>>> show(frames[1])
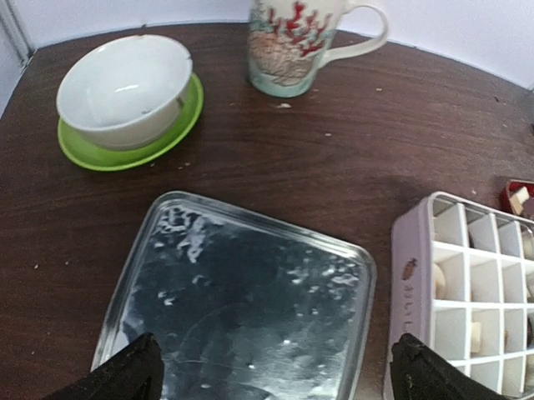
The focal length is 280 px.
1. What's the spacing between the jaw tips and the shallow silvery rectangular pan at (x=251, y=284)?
11.5 centimetres
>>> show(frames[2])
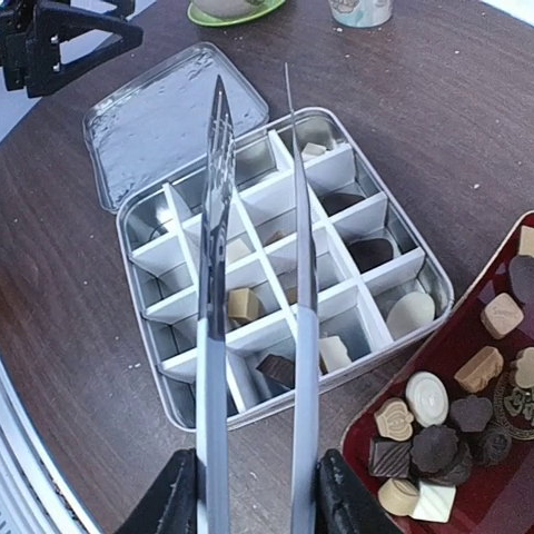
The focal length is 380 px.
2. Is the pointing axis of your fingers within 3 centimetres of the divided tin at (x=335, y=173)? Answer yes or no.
no
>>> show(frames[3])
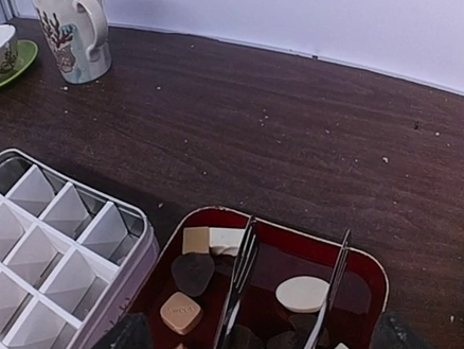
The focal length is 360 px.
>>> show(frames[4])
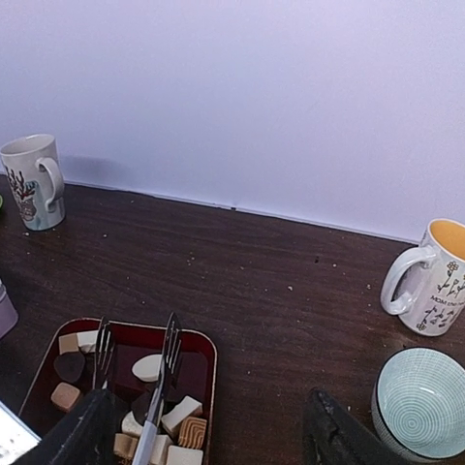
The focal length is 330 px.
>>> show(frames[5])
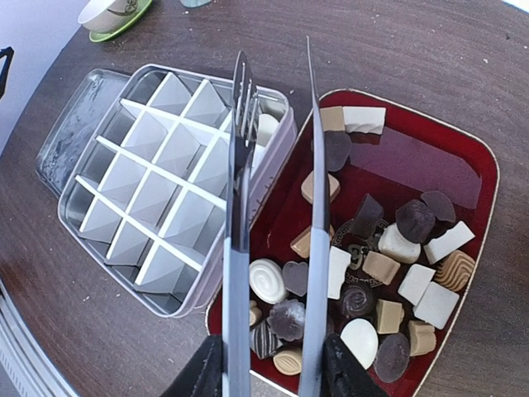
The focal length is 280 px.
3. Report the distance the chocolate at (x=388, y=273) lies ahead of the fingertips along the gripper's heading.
7.5 centimetres
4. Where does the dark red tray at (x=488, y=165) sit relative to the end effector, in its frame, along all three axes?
right 17.8 centimetres / up 3.8 centimetres / forward 11.3 centimetres
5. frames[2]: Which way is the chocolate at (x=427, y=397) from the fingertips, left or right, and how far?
right 10.7 centimetres
